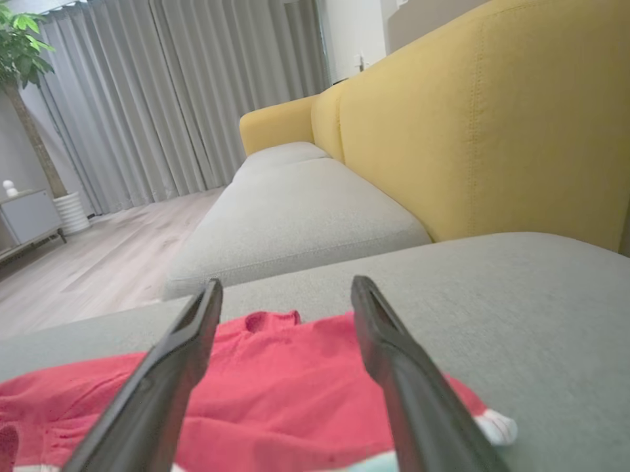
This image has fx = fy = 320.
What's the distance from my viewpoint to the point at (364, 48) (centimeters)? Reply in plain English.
The point at (364, 48) sits about 201 cm away.
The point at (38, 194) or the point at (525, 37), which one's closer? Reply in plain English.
The closer one is the point at (525, 37).
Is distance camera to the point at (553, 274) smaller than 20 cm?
no
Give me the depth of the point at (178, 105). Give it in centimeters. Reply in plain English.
334 cm, roughly.
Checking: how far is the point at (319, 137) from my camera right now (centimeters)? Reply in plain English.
About 225 cm.
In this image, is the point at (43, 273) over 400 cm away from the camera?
no
